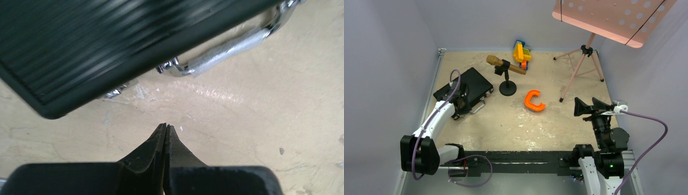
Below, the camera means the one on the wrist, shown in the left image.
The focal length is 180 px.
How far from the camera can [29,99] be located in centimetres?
11.9

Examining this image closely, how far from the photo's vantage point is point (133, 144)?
226 millimetres

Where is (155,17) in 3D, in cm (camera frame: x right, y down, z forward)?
(-0.9, -4.5, 10.0)

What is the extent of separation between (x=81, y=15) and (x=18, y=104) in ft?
0.523

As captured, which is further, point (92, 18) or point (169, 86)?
point (169, 86)

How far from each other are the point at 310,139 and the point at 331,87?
0.078 m

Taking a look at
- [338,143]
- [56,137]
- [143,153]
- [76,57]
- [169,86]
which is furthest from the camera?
[338,143]

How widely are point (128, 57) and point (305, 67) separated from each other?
0.186 m

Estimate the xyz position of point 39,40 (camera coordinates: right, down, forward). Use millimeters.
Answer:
(-77, -33, 104)

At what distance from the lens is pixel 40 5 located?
3.81 inches

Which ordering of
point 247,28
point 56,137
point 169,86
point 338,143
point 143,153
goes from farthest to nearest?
point 338,143 → point 56,137 → point 169,86 → point 247,28 → point 143,153

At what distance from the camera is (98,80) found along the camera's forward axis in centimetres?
11.6

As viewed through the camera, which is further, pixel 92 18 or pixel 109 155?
pixel 109 155

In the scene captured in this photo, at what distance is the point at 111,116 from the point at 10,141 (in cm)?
13.1

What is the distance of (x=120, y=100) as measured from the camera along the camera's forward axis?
0.644ft

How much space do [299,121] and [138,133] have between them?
20.3 centimetres

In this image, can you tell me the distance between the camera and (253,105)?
205 mm

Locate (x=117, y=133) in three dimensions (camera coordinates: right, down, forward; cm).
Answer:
(-6.7, 4.4, 21.8)

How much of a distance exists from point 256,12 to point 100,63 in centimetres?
9.8

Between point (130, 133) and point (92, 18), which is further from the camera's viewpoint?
point (130, 133)

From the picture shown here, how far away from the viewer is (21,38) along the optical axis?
0.339ft

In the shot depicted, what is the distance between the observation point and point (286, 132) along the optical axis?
0.742 ft

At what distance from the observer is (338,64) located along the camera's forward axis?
0.607ft
